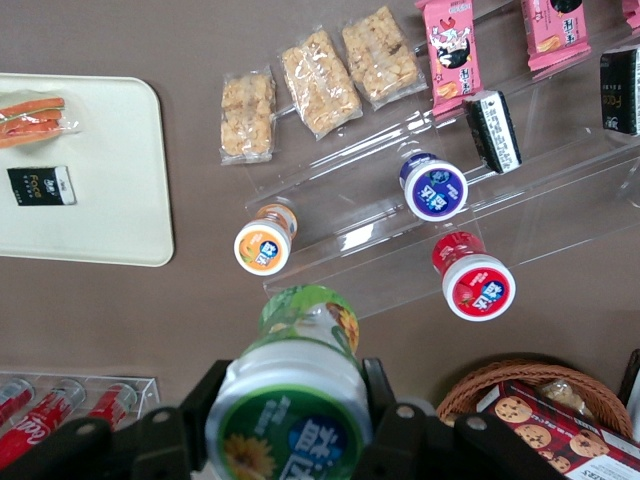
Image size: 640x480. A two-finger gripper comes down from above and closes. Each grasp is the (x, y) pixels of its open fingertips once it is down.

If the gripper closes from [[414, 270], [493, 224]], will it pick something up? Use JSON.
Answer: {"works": false, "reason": "slips"}

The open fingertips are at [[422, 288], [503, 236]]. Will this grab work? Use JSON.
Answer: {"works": true}

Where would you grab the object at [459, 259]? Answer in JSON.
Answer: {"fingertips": [[432, 297], [511, 254]]}

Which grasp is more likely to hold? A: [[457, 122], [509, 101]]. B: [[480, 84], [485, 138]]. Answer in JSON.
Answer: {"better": "A", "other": "finger_hits_object"}

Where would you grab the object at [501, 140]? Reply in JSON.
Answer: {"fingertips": [[463, 142], [514, 120]]}

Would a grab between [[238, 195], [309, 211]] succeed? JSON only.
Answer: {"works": false, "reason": "slips"}

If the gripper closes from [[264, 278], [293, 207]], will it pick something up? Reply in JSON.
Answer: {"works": true}

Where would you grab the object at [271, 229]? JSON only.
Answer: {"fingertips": [[238, 219], [298, 259]]}

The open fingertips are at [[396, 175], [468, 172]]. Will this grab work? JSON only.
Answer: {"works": true}

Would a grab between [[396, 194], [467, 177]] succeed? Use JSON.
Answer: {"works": true}

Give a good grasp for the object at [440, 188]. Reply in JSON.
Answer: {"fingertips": [[401, 211], [463, 160]]}

